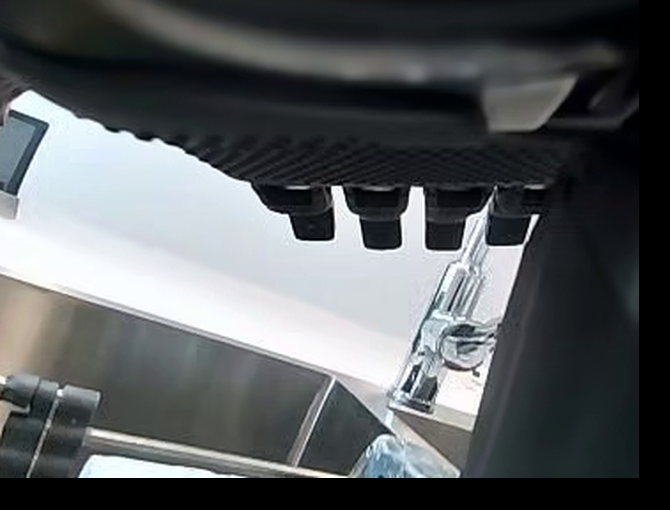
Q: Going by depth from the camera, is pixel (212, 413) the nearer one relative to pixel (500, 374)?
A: no
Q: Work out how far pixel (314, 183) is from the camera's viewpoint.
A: 0.090 meters
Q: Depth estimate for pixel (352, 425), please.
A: 0.407 meters
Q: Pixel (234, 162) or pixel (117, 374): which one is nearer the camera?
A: pixel (234, 162)
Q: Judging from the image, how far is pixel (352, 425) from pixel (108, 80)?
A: 0.390 meters
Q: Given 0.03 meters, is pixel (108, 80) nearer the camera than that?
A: no
